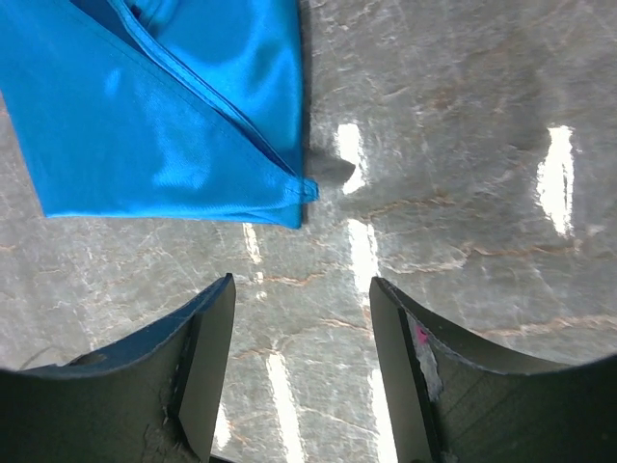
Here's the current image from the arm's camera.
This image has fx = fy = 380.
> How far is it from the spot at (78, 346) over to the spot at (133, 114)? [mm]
264 mm
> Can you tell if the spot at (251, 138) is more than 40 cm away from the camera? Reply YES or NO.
NO
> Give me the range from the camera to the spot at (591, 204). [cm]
14.2 cm
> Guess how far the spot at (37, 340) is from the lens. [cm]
39.3 cm
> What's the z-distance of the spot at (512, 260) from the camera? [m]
0.161 m
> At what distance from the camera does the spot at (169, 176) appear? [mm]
203 mm
